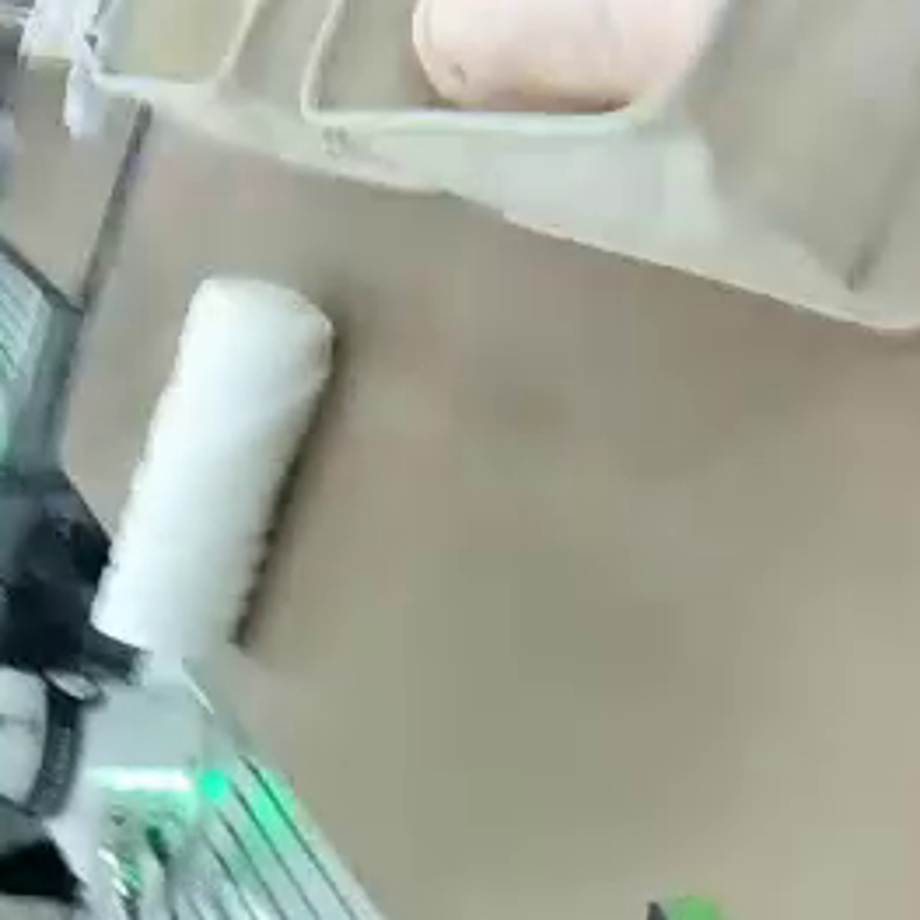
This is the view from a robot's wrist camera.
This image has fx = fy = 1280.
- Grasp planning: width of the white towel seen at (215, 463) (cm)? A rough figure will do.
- 8 centimetres, roughly.
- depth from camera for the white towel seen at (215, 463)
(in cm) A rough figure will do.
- 68 centimetres or so.
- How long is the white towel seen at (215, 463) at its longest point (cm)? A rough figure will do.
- Probably 22 centimetres.
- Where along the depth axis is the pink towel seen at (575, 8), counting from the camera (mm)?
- The camera is 422 millimetres from the pink towel seen at (575, 8).
